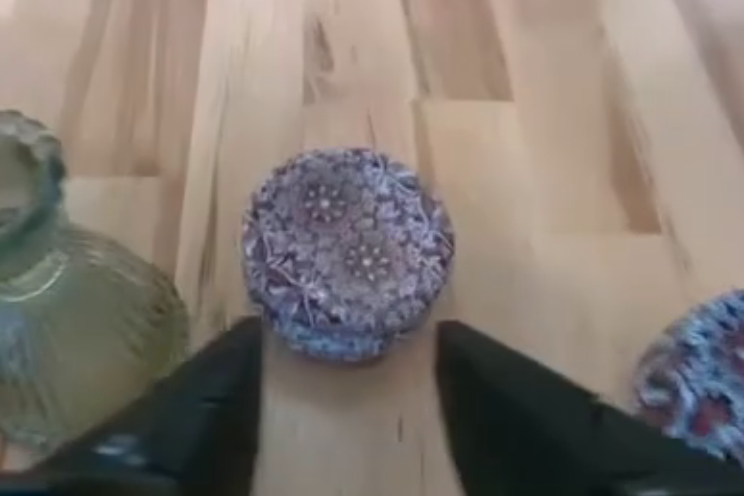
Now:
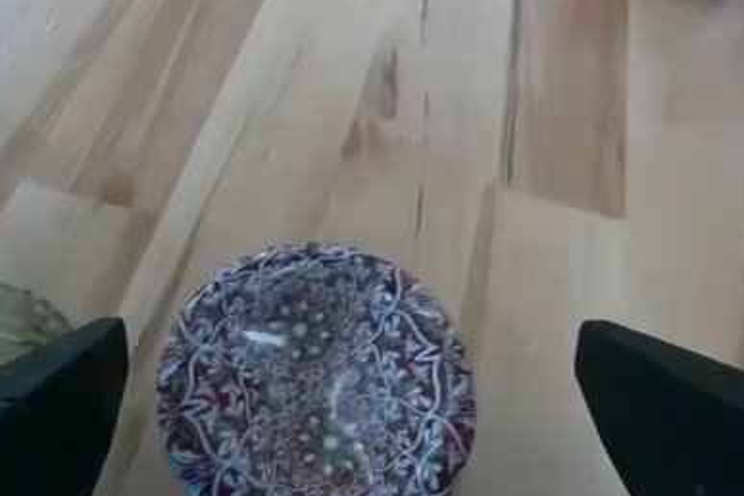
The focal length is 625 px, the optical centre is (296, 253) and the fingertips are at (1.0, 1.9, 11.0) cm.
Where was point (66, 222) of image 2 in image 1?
[116, 195]
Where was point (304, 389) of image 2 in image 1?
[340, 236]
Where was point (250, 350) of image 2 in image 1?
[298, 222]
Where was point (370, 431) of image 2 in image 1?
[388, 249]
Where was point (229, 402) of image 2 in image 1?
[297, 253]
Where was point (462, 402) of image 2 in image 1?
[441, 220]
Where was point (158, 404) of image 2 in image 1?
[250, 268]
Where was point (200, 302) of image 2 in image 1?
[256, 201]
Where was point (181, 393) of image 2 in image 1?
[264, 255]
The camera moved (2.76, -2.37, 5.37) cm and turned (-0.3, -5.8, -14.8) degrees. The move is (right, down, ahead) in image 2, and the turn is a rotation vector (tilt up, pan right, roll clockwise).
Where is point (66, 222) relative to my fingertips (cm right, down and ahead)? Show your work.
In image 1: (116, 195)
Lens distortion: small
With the camera's turn undone = (116, 195) rotated by (0.3, 5.8, 14.8) degrees = (203, 158)
Shift in x = 203 − 66 = 137 px
Pixels from centre = 203 − 296 = -93 px
Depth = (focal length × move right − pixels from centre × move ahead) / shift = (625 × 2.76 − (-93) × 5.37) / 137 = (1725 − (-499.41)) / 137 = 2224.41 / 137 = 16.2 cm
Right of the camera = (x − centre x) × depth / focal length = (66 − 296) × 16.2 / 625 = -6.0 cm
Down from the camera = (y − centre y) × depth / focal length = (222 − 253) × 16.2 / 625 = -0.8 cm
Offset = (right, down, depth) − fingertips = (-6.0, -0.8, 16.2) − (1.0, 1.9, 11.0) = (-7.0, -2.7, 5.2) cm
Between the fingers? no
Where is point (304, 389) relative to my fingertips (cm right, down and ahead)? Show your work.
In image 1: (340, 236)
Lens distortion: small
With the camera's turn undone = (340, 236) rotated by (0.3, 5.8, 14.8) degrees = (407, 253)
Shift in y = 253 − 389 = -136 px
Pixels from centre = 253 − 253 = 0 px
Depth = (focal length × move down − pixels from centre × move ahead) / shift = (625 × (-2.37) − 0 × 5.37) / (-136) = (-1481.25 − 0) / (-136) = -1481.25 / (-136) = 10.9 cm
Right of the camera = (x − centre x) × depth / focal length = (304 − 296) × 10.9 / 625 = 0.1 cm
Down from the camera = (y − centre y) × depth / focal length = (389 − 253) × 10.9 / 625 = 2.4 cm
Offset = (right, down, depth) − fingertips = (0.1, 2.4, 10.9) − (1.0, 1.9, 11.0) = (-0.9, 0.5, -0.1) cm
Between the fingers? yes
